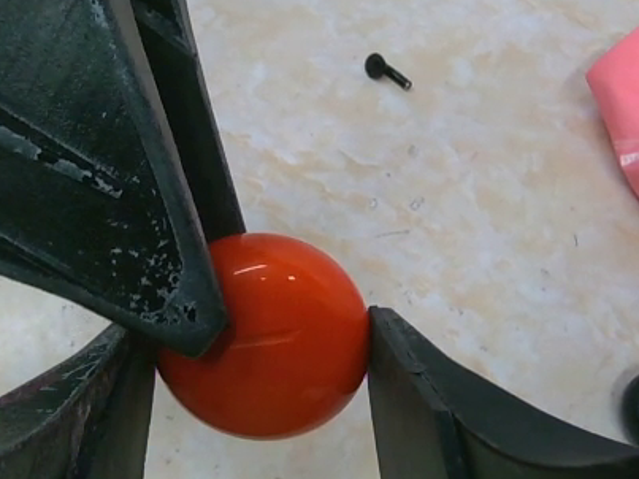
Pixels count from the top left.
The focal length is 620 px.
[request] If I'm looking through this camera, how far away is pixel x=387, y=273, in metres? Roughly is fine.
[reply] 0.34 metres
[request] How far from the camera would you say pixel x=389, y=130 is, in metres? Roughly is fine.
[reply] 0.38 metres
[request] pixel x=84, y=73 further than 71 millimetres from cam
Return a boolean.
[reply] true
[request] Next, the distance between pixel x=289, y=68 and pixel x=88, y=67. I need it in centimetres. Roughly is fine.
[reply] 32 centimetres
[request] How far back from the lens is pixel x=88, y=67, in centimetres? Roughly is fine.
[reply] 10 centimetres
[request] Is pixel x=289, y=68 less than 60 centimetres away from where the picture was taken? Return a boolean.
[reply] true
